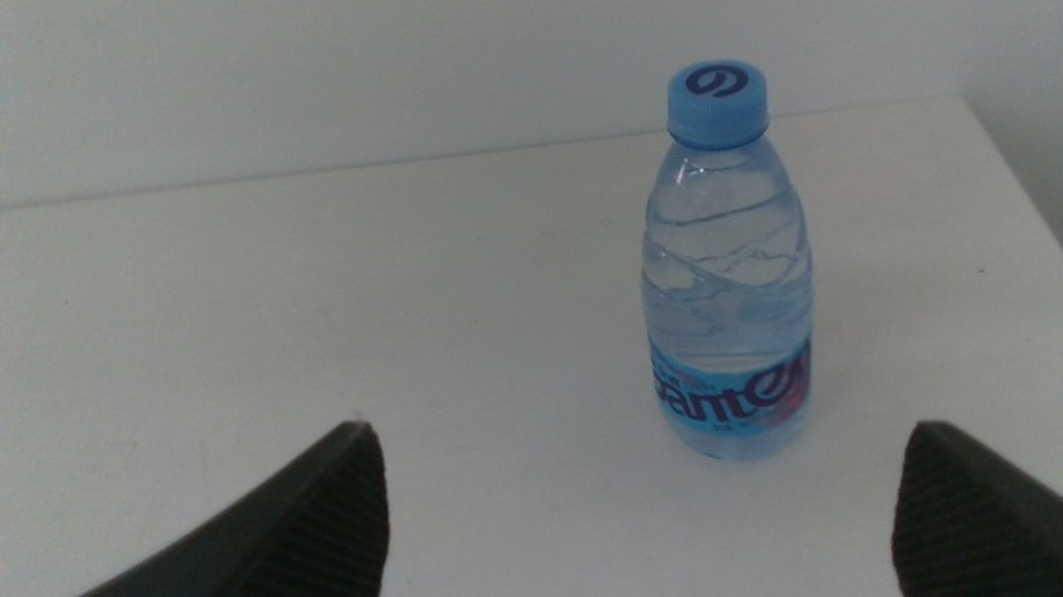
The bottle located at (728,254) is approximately 5.9 cm in width.
